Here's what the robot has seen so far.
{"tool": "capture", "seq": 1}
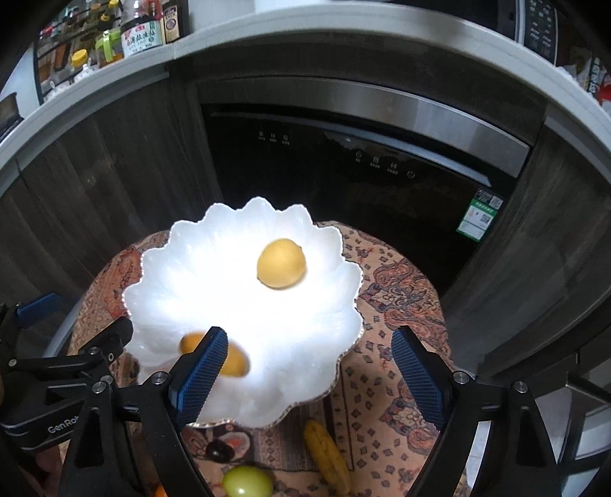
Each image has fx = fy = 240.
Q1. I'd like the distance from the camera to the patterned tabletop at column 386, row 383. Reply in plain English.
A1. The patterned tabletop at column 386, row 383 has a depth from the camera of 8.8 inches.

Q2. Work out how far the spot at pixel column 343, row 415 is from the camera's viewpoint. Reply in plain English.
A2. The distance between the lens and the spot at pixel column 343, row 415 is 7.9 inches.

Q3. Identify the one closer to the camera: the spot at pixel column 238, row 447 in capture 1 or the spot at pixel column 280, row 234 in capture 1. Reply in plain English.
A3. Between the spot at pixel column 280, row 234 in capture 1 and the spot at pixel column 238, row 447 in capture 1, the nearer to the camera turns out to be the spot at pixel column 238, row 447 in capture 1.

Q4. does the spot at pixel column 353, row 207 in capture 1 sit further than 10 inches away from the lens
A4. yep

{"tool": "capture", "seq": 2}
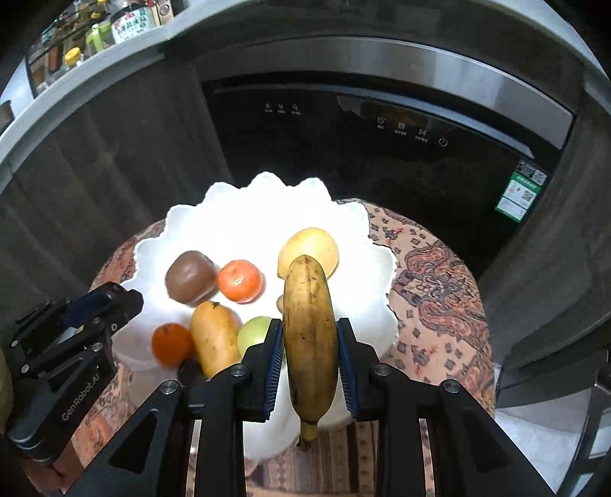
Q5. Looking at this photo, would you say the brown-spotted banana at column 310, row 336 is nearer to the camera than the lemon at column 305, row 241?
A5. yep

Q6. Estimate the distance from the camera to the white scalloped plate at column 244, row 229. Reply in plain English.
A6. The estimated depth of the white scalloped plate at column 244, row 229 from the camera is 10.9 inches.

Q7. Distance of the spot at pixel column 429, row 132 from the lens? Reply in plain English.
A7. From the lens, the spot at pixel column 429, row 132 is about 8.8 inches away.

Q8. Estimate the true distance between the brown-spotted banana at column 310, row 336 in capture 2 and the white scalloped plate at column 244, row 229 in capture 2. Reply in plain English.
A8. In the real scene, the brown-spotted banana at column 310, row 336 in capture 2 and the white scalloped plate at column 244, row 229 in capture 2 are separated by 8.2 inches, point to point.

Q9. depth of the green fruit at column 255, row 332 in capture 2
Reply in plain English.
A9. In camera coordinates, the green fruit at column 255, row 332 in capture 2 has a depth of 7.1 inches.

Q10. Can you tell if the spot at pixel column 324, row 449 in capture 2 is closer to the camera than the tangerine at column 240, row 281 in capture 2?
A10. yep

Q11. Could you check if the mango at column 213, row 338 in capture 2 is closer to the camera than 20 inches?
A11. yep

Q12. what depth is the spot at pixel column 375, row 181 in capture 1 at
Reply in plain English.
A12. The distance from the camera to the spot at pixel column 375, row 181 in capture 1 comes out to 13.7 inches.

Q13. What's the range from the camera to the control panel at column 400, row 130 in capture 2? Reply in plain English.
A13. The depth at the control panel at column 400, row 130 in capture 2 is 9.7 inches.

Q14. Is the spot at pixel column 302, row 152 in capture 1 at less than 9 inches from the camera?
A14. nope

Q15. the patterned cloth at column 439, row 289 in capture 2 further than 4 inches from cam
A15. yep

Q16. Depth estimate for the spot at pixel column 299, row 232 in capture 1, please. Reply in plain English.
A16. From the look of it, the spot at pixel column 299, row 232 in capture 1 is 12.2 inches from the camera.

